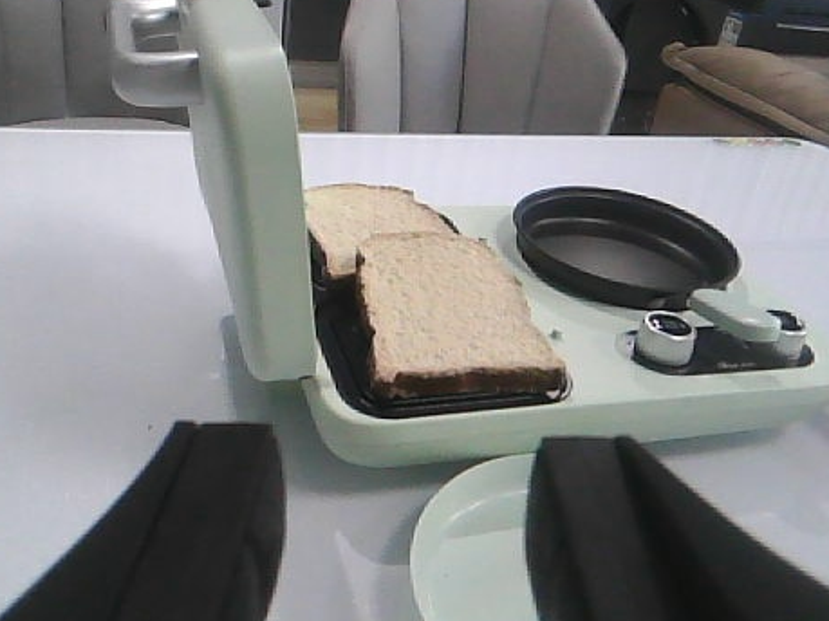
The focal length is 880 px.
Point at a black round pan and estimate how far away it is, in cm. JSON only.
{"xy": [624, 248], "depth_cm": 68.5}
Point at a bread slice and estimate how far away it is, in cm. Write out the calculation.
Position in the image: (443, 305)
Endpoints: (361, 317), (527, 311)
Span in the image = √((527 - 361)² + (317 - 311)²) = 166 px
Physical span ≈ 10.0 cm
Depth = focal length · physical span / span in the image = 880 · 10.0 / 166 = 53.0 cm
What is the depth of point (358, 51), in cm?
133.6
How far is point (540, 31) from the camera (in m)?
1.47
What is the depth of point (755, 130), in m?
1.77
